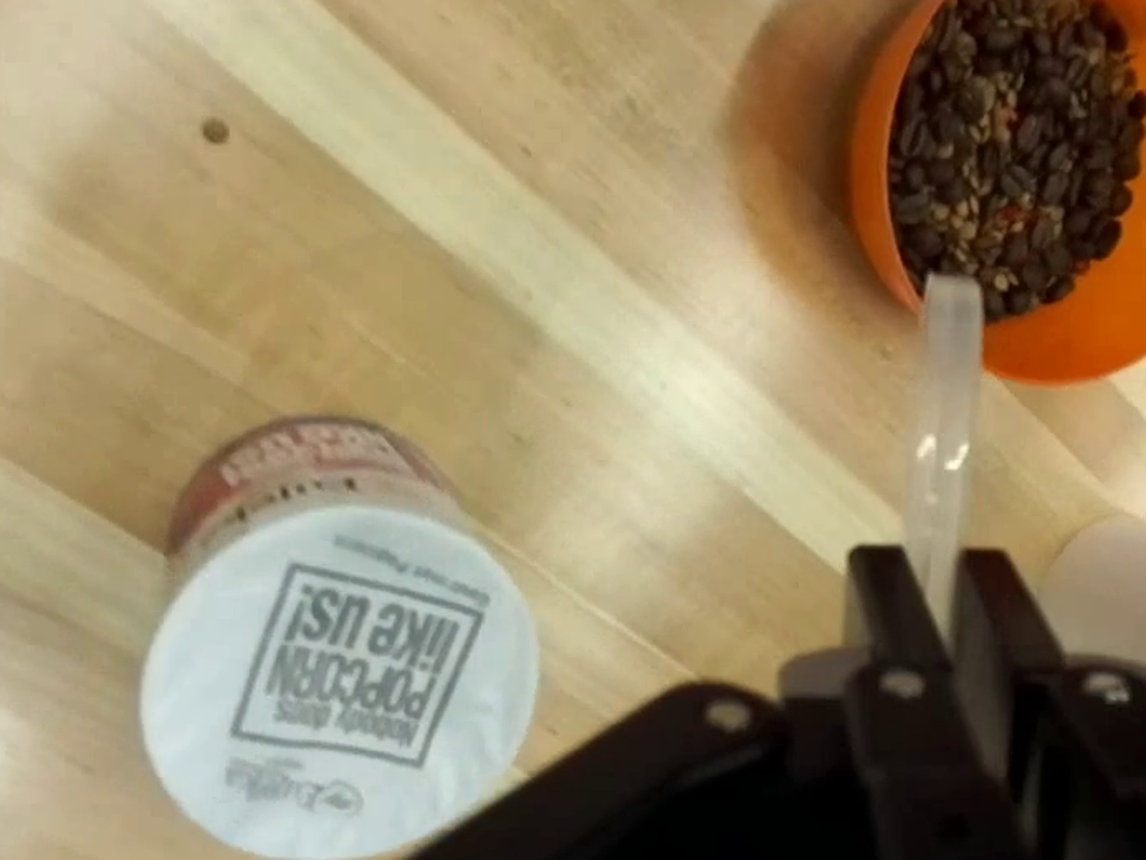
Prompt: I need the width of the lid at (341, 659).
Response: roughly 2.9 in

